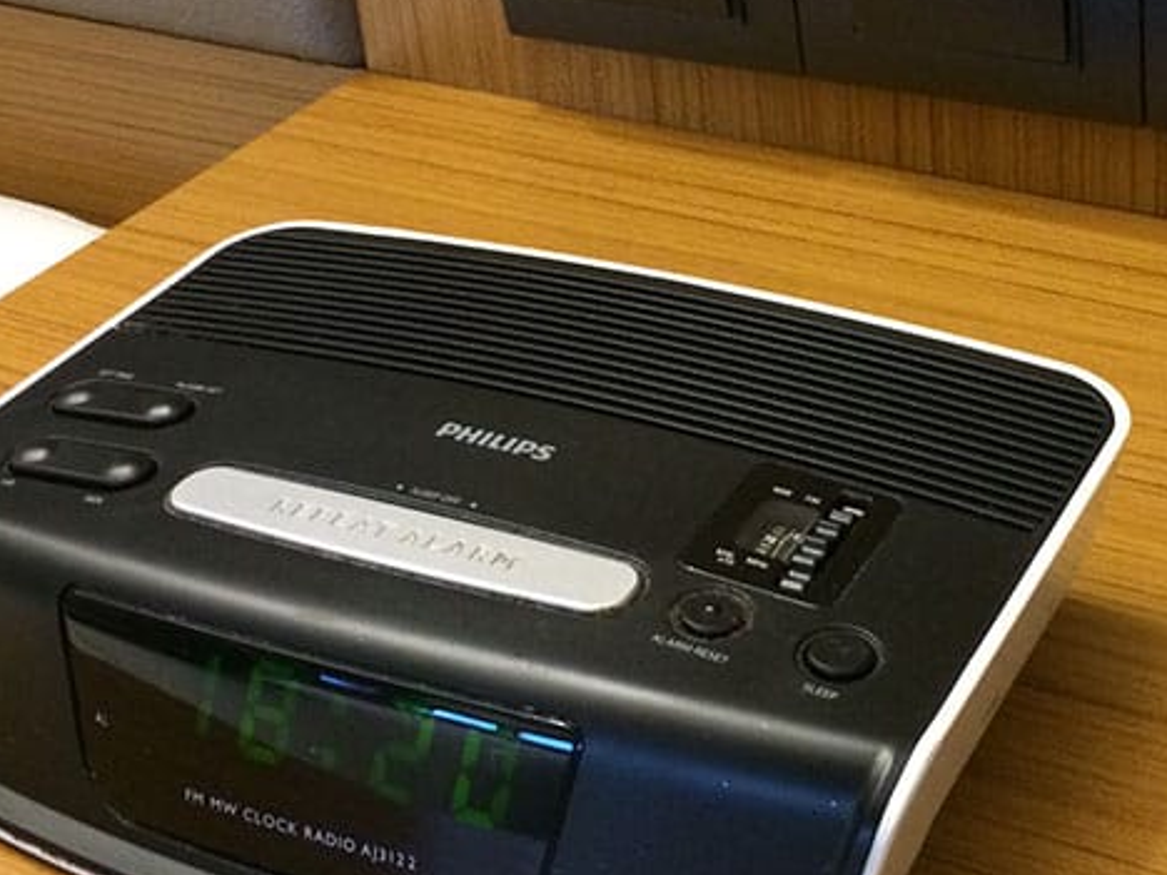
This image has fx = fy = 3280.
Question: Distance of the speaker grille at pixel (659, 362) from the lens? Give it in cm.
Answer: 56.3

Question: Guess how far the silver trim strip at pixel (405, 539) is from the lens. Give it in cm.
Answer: 51.7

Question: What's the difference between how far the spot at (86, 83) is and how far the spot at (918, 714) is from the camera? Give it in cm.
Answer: 35.1

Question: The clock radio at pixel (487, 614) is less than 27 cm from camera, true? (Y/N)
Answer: N

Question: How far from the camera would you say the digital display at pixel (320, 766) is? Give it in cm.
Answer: 50.9

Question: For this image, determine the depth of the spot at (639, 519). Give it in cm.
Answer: 52.0

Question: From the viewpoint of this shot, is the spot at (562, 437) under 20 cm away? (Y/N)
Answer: N

